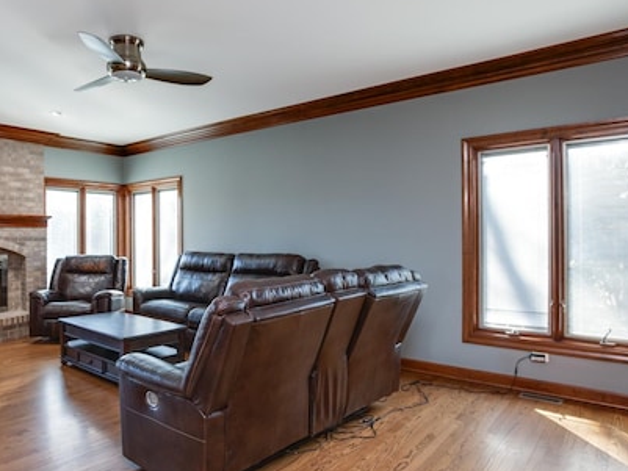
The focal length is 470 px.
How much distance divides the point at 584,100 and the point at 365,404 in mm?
2870

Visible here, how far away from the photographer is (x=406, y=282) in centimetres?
349

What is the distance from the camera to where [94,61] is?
3742 mm

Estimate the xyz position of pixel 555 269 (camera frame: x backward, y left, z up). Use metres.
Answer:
(-4.16, -1.92, -0.28)

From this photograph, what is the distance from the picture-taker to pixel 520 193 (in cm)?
435

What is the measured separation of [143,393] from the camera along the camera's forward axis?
2.40m

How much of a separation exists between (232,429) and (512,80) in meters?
3.64

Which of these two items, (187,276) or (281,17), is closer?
(281,17)

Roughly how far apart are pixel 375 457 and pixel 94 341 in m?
2.52

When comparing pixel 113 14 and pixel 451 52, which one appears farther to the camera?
pixel 451 52

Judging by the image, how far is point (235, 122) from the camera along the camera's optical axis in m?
5.98

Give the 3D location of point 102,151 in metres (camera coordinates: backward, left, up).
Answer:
(-7.12, 3.35, 1.34)

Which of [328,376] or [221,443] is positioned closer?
[221,443]

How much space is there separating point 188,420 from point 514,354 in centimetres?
306

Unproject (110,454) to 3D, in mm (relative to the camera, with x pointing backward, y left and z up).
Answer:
(-2696, 1222, -1316)

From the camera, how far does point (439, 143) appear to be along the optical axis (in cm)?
460

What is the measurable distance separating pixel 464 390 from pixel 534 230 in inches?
57.8

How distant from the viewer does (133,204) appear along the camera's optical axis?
7.46 meters

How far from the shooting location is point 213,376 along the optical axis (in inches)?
83.5

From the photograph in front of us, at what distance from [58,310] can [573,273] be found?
5283 mm

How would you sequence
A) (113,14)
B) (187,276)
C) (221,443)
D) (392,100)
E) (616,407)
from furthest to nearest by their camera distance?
(187,276), (392,100), (616,407), (113,14), (221,443)

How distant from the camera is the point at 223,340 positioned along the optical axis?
6.81 ft

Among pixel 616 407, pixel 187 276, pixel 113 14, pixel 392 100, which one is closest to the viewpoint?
pixel 113 14
